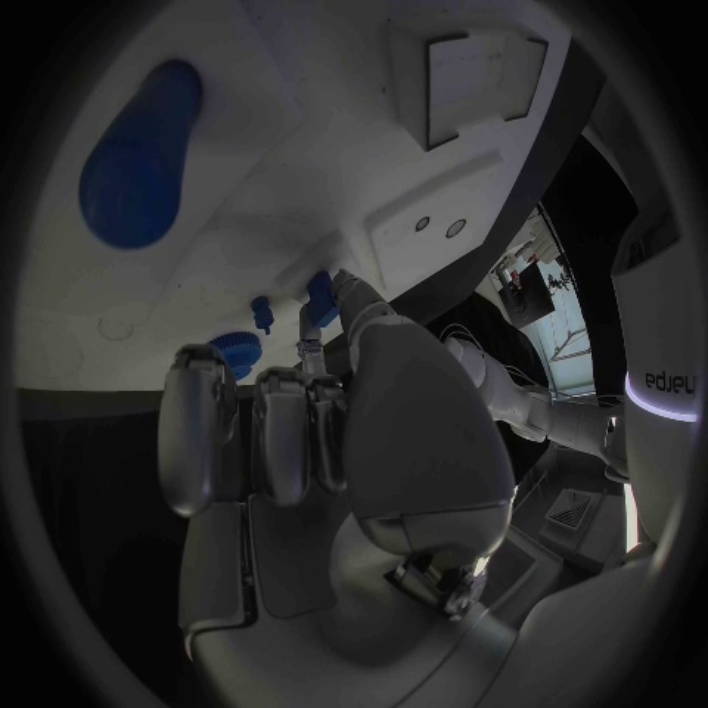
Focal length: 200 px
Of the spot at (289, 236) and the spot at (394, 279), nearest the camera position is the spot at (289, 236).
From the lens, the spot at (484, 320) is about 48.3 inches away.
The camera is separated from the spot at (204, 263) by 3.2 inches.
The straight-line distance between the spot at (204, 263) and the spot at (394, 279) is 7.0 inches.
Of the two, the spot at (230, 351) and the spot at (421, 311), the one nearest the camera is the spot at (230, 351).
